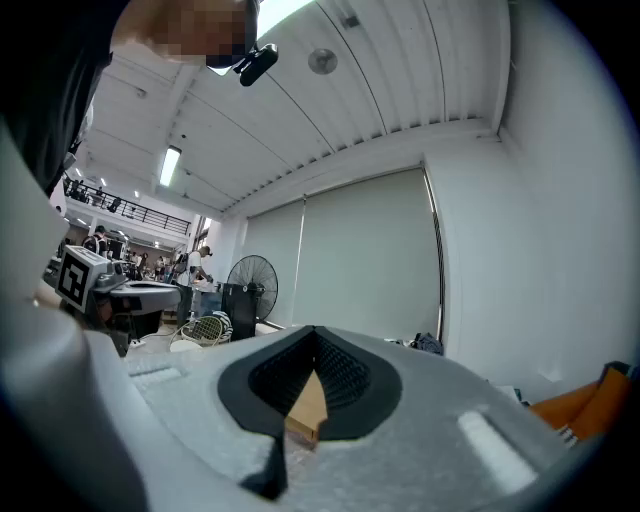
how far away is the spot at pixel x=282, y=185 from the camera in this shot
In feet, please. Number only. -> 7.4
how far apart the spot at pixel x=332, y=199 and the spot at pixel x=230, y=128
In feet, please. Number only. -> 5.2
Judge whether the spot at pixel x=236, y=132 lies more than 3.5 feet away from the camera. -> Yes
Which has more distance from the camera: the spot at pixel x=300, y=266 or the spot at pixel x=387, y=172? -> spot at pixel x=300, y=266
